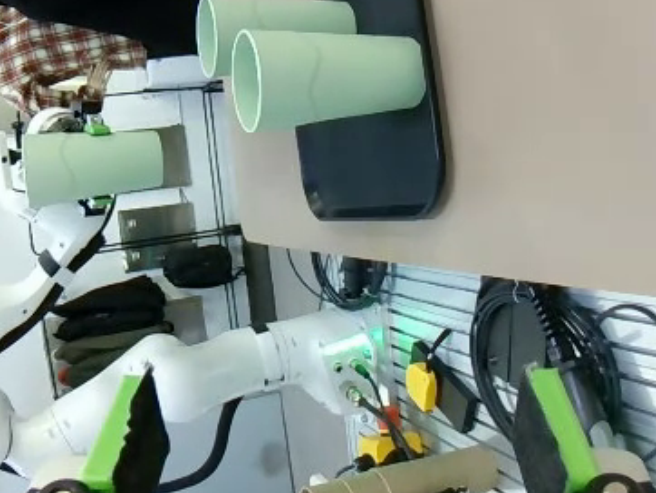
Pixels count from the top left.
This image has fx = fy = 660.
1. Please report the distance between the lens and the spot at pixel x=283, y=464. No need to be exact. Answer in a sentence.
I'd estimate 464 cm.
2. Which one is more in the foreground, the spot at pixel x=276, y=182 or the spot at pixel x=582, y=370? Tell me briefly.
The spot at pixel x=582, y=370.
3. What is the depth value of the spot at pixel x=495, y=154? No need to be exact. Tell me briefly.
Depth: 50 cm.
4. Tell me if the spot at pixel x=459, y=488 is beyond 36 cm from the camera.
yep
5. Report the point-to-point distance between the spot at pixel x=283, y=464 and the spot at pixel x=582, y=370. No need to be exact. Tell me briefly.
Looks like 435 cm.
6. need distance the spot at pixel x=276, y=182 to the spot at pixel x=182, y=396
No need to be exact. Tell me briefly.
roughly 36 cm
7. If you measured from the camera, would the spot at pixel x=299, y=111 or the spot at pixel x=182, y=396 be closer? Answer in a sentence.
That would be the spot at pixel x=299, y=111.
